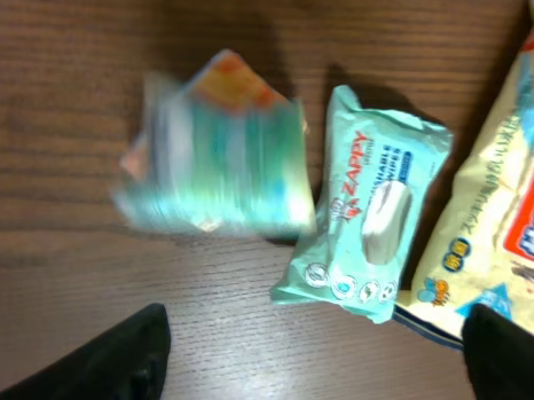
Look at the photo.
Prompt: From the wrist camera view, is the small packet seen at (x=212, y=164) on the gripper's left side?
[A] No
[B] Yes
Response: [B]

Prompt: Which direction, left or right, aligns the end effector with the green wipes packet seen at (x=387, y=148)?
[A] left
[B] right
Response: [B]

Prompt: The small packet seen at (x=212, y=164): does the gripper go up or down in its camera picture to point straight at it?
[A] up
[B] down
Response: [A]

